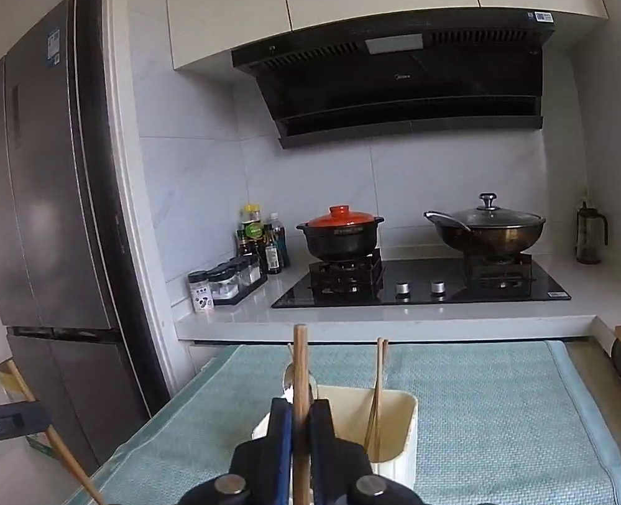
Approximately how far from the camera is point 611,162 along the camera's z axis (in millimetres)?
854

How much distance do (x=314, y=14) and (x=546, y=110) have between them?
32.18 inches

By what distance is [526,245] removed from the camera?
2.862ft

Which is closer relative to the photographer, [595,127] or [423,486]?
[423,486]

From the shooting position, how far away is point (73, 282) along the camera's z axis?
98.2cm

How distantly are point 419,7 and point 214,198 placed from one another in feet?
2.79

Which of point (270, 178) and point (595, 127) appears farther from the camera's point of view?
point (270, 178)

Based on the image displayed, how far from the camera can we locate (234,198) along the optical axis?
1.34m

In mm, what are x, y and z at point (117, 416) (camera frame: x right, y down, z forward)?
(-637, 521, 1055)

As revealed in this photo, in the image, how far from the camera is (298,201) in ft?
4.58

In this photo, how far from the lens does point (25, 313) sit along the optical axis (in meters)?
1.13

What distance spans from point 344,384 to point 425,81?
0.89m

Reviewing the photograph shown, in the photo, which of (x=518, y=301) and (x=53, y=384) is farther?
(x=53, y=384)

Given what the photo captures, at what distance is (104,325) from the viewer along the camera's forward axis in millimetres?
973

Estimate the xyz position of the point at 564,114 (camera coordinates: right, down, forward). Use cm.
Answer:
(87.0, -51.2, 104.7)

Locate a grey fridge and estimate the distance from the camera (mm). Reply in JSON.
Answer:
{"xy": [56, 188], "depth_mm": 931}

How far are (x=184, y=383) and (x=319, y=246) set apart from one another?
0.53m

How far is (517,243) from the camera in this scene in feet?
2.83

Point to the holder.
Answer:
[398,431]
